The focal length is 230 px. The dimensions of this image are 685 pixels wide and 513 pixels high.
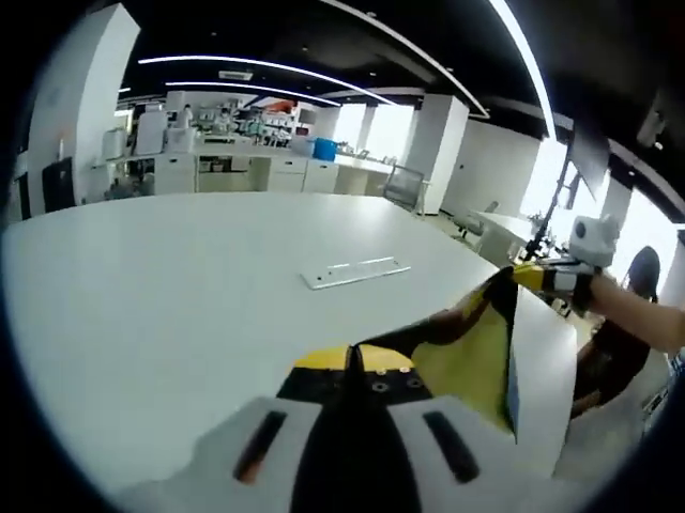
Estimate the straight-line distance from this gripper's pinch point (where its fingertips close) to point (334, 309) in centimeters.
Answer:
26.6

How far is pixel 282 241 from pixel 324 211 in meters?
0.308

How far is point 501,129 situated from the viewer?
3.769m

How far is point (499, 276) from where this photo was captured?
8.89 inches

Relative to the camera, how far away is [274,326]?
1.025 feet

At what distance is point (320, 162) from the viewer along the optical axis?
234.8 cm

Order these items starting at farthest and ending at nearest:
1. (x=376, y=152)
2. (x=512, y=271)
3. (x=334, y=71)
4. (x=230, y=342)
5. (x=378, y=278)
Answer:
(x=376, y=152)
(x=334, y=71)
(x=378, y=278)
(x=230, y=342)
(x=512, y=271)

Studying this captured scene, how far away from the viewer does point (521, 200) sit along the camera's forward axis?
12.276 feet

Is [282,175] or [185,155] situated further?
[282,175]

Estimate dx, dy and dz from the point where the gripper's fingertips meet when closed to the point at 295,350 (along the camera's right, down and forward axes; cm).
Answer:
(-7.5, 8.7, 16.3)

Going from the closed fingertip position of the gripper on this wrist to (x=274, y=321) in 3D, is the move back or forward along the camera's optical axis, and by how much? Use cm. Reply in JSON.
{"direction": "forward", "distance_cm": 19.8}

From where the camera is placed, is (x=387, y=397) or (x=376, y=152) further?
(x=376, y=152)

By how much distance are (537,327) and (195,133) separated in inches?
106.87

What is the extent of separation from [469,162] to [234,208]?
5.358 m

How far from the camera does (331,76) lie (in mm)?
4352

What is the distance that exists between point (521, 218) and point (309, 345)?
16.964ft

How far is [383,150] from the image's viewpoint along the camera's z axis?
18.821ft

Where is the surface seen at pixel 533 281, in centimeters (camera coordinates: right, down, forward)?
(22.6, 3.8, 21.2)

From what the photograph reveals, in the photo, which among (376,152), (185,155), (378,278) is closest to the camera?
(378,278)

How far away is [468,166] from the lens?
4.561m

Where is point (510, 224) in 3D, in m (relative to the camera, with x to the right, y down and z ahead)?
(1.888, -0.314, 2.214)

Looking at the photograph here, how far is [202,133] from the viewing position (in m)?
3.683

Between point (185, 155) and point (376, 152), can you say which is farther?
point (376, 152)

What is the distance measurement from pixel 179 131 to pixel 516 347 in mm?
2497

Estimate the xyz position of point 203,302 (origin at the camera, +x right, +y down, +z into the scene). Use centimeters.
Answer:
(-24.0, 8.4, 30.3)

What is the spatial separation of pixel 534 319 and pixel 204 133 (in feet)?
19.901

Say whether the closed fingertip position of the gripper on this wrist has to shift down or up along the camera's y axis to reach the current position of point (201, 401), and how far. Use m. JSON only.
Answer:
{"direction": "down", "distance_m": 0.121}
